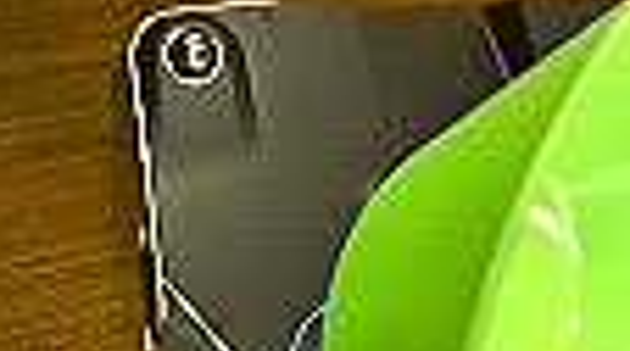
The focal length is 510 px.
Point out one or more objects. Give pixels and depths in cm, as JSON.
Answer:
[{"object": "bright green bowl", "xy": [549, 259], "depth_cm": 18.9}]

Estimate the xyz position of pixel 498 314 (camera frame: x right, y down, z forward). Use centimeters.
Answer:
(6.2, 4.8, 17.8)

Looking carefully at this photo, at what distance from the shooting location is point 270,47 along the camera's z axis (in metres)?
0.484

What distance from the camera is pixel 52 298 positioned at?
0.642m

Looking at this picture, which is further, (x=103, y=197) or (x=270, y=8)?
(x=103, y=197)

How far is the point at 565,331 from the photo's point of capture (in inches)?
7.46

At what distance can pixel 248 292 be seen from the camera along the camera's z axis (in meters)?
0.411

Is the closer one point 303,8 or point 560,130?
point 560,130

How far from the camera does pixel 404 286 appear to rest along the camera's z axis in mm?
126

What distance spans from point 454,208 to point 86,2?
0.741 m

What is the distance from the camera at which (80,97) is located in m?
0.691

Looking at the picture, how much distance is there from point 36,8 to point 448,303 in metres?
0.761

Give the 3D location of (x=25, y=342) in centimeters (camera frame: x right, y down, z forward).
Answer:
(-38.6, 22.3, 62.5)

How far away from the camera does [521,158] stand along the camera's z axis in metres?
0.109

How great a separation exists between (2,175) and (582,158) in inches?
27.15

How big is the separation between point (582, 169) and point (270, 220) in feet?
0.935

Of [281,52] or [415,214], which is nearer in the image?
[415,214]

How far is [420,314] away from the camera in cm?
11.8
